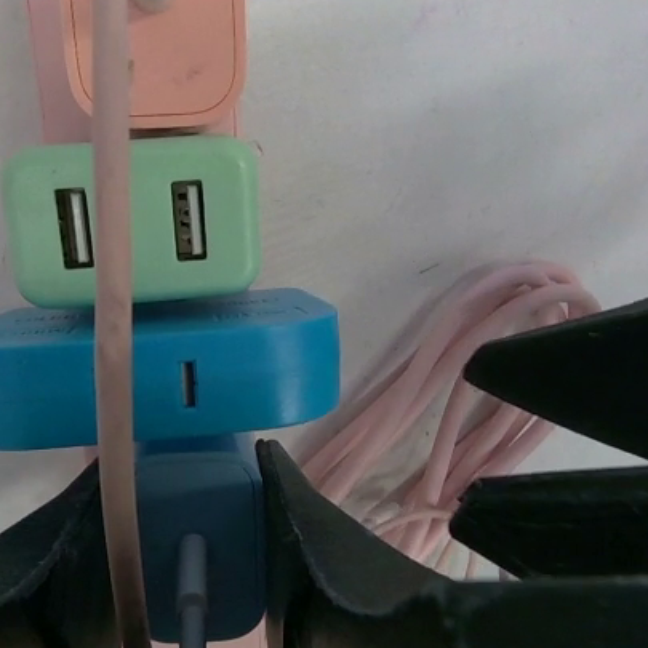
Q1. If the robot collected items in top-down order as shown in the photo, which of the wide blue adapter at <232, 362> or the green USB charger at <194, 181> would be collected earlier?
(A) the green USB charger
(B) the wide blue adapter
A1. (A)

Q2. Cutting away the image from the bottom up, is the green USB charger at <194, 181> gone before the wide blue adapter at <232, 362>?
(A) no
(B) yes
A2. (A)

